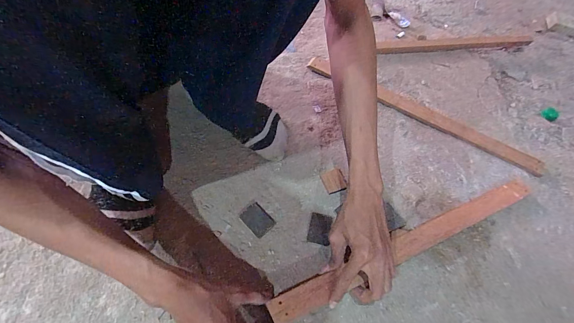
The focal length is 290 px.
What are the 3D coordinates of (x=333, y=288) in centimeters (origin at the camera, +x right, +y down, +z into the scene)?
(6.4, 17.5, 39.9)

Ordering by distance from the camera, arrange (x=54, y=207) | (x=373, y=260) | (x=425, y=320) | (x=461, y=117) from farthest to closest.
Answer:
(x=461, y=117) > (x=425, y=320) > (x=373, y=260) > (x=54, y=207)

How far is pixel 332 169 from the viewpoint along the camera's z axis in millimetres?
534

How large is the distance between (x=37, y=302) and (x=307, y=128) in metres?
0.492

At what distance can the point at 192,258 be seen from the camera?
436 mm

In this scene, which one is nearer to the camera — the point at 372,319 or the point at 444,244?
the point at 372,319

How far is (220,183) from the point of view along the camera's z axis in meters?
0.500

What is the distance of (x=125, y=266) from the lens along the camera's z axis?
32.8 cm

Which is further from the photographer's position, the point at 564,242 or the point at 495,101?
the point at 495,101

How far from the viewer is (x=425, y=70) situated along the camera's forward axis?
68.9 cm

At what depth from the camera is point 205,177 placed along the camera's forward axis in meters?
0.505

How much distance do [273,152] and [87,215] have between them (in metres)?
0.290

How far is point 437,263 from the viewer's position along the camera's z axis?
0.461 metres

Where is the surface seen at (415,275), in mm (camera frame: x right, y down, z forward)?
(199, 177, 451)

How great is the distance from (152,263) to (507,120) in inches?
29.38

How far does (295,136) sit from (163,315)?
0.358m

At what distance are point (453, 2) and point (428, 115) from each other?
1.783 feet

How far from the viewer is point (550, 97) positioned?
0.712m

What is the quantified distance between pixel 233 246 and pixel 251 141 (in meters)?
0.181

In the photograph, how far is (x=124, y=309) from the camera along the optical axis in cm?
39.1

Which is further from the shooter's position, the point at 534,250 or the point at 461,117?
the point at 461,117

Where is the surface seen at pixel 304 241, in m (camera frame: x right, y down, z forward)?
(0.027, 0.128, 0.462)

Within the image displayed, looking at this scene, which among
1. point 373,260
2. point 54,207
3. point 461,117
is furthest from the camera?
point 461,117
